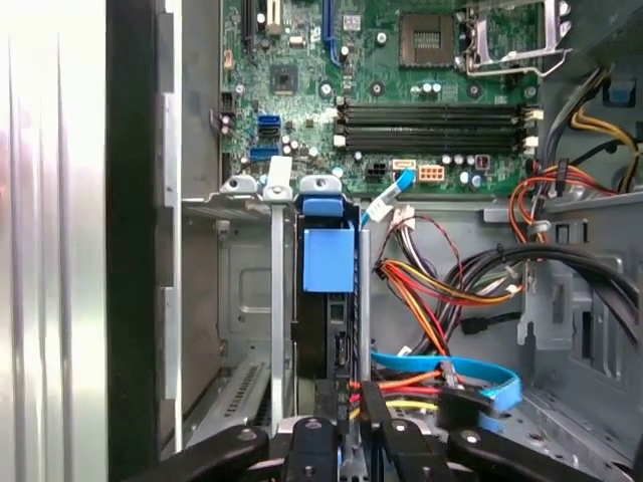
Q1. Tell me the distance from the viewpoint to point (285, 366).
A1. 175 mm

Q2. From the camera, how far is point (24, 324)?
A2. 327 mm

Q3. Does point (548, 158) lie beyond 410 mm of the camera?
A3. Nope

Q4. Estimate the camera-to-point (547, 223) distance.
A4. 276 mm

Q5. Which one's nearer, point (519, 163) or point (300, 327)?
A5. Point (300, 327)

